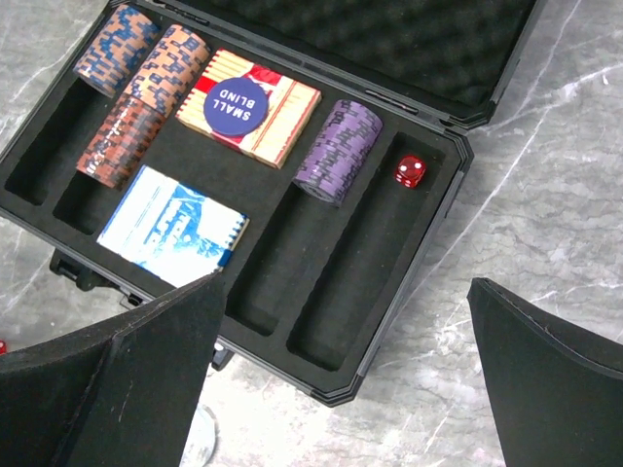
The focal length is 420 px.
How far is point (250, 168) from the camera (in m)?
0.31
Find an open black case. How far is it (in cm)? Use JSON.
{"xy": [427, 229], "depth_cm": 29.3}
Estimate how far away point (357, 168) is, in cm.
30.0
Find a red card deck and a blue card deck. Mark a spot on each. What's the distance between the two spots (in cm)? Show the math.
Red card deck: at (290, 116), depth: about 31.0 cm
Blue card deck: at (172, 226), depth: about 29.6 cm
Gap in the image plane: about 11.4 cm
Depth gap = 31.0 - 29.6 = 1.4 cm
Straight-line distance = sqrt(gap in the image plane^2 + depth gap^2) = sqrt(11.4^2 + 1.4^2) = 11.5 cm
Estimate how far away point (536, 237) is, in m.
0.34
